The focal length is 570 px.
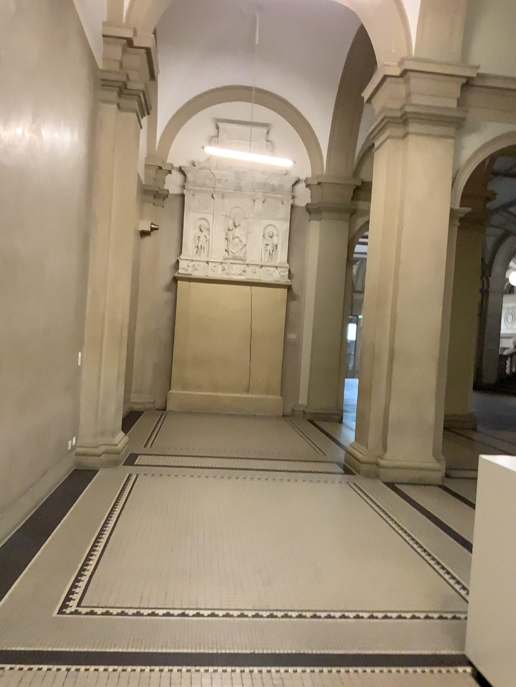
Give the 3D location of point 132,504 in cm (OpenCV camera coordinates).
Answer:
(-106, 136, 478)

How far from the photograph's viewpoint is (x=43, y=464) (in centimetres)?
472

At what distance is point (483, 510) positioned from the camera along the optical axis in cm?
267

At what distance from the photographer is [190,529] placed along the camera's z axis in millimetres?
4344

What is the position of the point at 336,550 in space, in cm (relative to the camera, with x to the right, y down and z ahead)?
(55, 149, 410)

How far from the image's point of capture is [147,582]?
3383 millimetres

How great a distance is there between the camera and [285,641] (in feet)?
9.28

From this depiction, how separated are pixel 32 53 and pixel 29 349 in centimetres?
202

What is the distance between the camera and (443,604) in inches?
133

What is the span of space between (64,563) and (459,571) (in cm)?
258

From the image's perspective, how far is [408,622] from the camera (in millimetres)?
3105

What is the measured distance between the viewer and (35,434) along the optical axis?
174 inches

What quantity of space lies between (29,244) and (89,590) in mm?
2276

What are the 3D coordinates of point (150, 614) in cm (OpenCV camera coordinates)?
(-57, 143, 301)

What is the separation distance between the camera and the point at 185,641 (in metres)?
2.77

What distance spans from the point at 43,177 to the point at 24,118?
50cm
